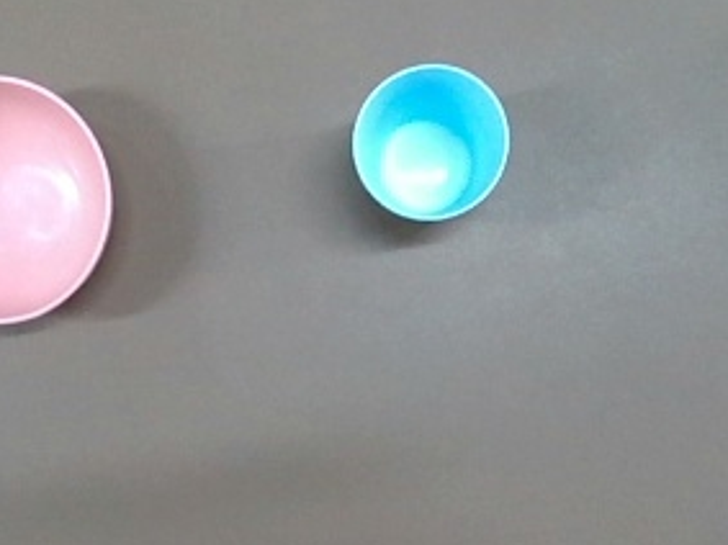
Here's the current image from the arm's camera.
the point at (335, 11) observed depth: 59.0cm.
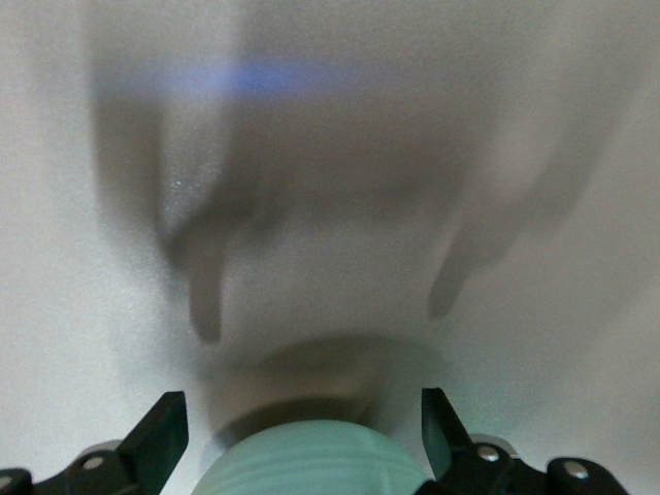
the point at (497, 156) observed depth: 12.7cm.
